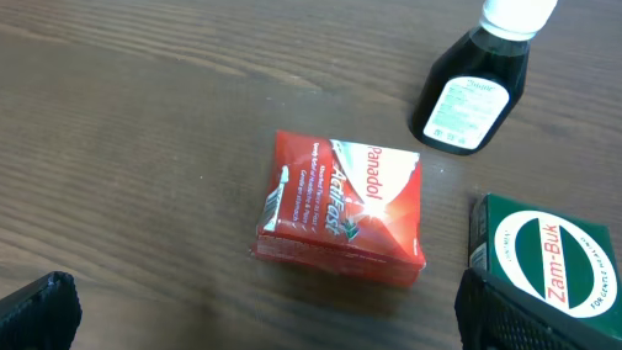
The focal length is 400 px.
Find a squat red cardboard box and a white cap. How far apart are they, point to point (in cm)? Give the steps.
Squat red cardboard box: at (338, 224), depth ≈ 20.1 cm
White cap: at (521, 0), depth ≈ 19.6 cm
Offset in the image plane ≈ 14.3 cm
Depth offset = 20.1 - 19.6 = 0.5 cm
Straight-line distance = sqrt(offset in the image plane^2 + depth offset^2) = sqrt(14.3^2 + 0.5^2) = 14.3 cm
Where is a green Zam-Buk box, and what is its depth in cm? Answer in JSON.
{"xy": [543, 249], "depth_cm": 20.0}
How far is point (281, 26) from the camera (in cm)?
36.2
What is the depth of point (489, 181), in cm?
25.8
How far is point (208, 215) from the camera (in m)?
0.24
